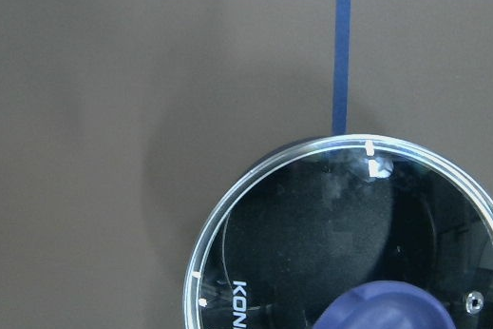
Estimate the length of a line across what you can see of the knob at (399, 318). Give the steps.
True span ≈ 5.4 cm
Edges: (319, 318), (451, 318)
Apparent span = 451 - 319 = 132 px
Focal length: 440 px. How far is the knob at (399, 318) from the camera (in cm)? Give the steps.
Distance = focal length × true span / apparent span = 440 × 5.4 / 132 = 18.0 cm
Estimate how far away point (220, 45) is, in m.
0.306
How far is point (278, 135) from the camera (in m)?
0.310
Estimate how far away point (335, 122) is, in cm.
31.1
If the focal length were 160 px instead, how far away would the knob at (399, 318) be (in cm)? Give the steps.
Distance = focal length × true span / apparent span = 160 × 5.4 / 132 = 6.5 cm
